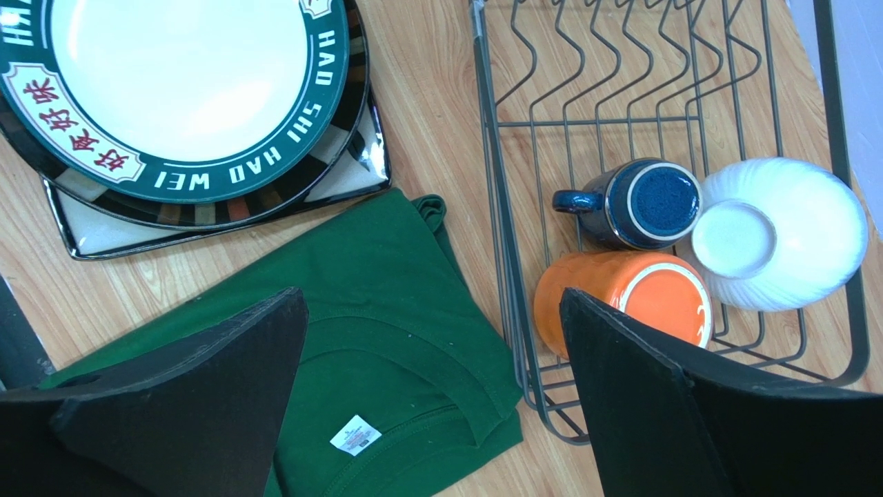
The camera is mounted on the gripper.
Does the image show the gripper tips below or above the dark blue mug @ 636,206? In the image, the gripper tips are below the dark blue mug @ 636,206.
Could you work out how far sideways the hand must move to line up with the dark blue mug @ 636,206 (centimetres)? Maybe 12.7 centimetres right.
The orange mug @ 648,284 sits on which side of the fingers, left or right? I'm going with right.
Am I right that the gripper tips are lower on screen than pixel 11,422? No.
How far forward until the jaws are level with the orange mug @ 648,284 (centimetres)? About 7.1 centimetres along the axis.
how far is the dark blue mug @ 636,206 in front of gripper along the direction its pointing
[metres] About 0.117 metres along the axis.
